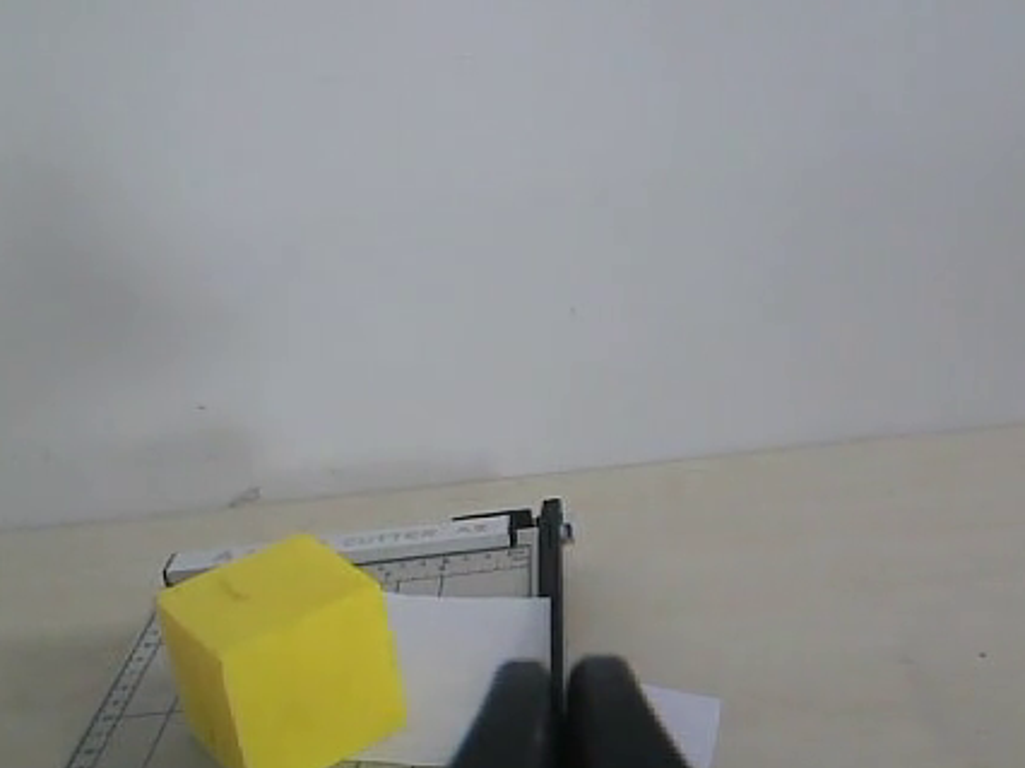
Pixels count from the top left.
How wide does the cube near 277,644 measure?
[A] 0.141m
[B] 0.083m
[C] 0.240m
B
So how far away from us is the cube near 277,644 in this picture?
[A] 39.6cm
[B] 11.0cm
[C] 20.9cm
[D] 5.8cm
A
